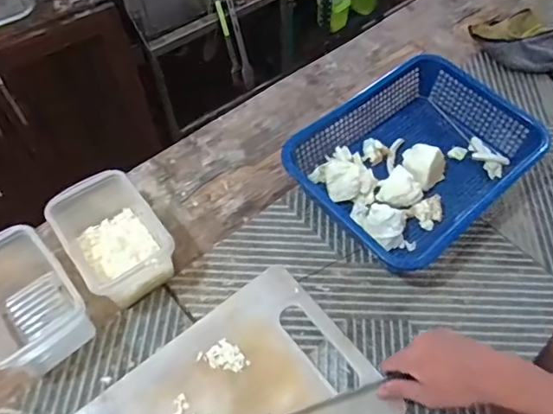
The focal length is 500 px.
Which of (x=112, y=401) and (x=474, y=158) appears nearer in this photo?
(x=112, y=401)

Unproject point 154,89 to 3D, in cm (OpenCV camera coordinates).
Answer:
(-35.3, -34.6, 149.2)

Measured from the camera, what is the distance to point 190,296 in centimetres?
68.6

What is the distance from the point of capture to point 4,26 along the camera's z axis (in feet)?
3.64

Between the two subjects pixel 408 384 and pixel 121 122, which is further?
pixel 121 122

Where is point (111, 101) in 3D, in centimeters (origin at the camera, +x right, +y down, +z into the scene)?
(-42.0, -27.3, 132.2)

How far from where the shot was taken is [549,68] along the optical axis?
0.86 metres

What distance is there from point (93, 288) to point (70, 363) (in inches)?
4.19

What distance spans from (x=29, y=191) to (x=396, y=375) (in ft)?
3.79

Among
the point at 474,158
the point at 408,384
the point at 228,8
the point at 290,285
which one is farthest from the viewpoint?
the point at 228,8

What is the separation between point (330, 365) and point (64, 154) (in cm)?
98.9

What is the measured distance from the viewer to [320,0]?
1.54 m

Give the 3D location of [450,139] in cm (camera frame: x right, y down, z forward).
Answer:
(29.2, -11.3, 81.2)

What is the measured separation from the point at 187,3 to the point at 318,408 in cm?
111.6

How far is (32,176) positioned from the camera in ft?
4.46

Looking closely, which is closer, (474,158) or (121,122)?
(474,158)

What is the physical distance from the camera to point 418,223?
2.342 feet

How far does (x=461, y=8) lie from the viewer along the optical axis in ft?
3.21

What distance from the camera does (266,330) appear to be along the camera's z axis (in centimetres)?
65.4

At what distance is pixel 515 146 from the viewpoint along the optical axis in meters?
0.75

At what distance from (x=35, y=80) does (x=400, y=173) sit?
0.91 metres

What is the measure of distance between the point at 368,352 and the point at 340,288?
0.308 ft

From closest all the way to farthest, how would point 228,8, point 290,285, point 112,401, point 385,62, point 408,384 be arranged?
point 408,384 → point 112,401 → point 290,285 → point 385,62 → point 228,8
